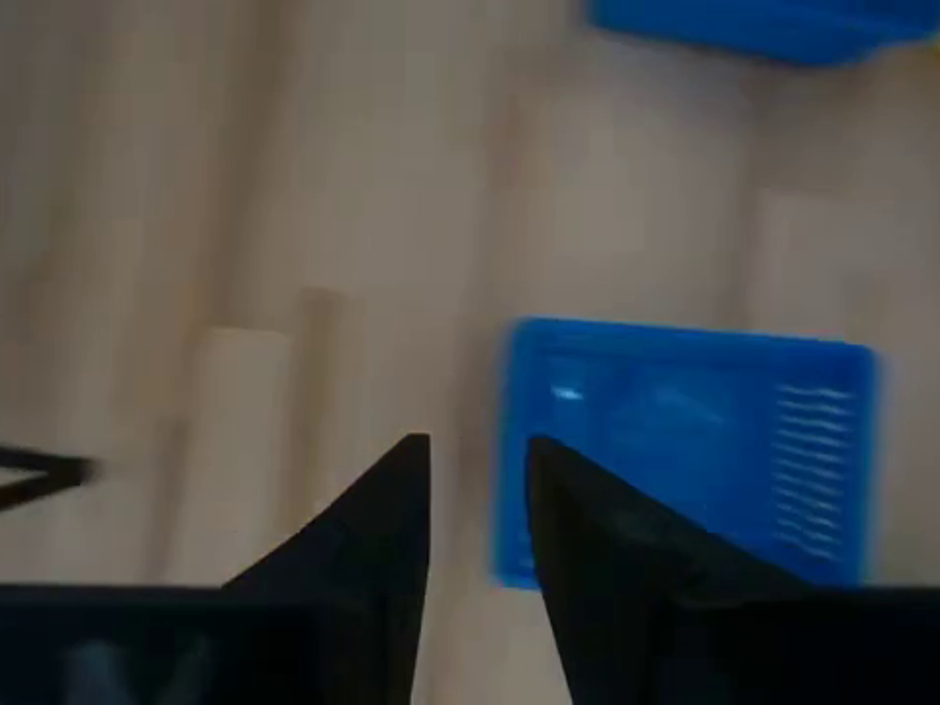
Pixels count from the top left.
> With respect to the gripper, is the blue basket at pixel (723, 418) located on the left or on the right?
Right for the blue basket at pixel (723, 418).
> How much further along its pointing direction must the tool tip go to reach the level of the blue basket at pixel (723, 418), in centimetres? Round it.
The blue basket at pixel (723, 418): 20 centimetres.
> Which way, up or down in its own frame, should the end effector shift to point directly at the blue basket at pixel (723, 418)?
Go down.
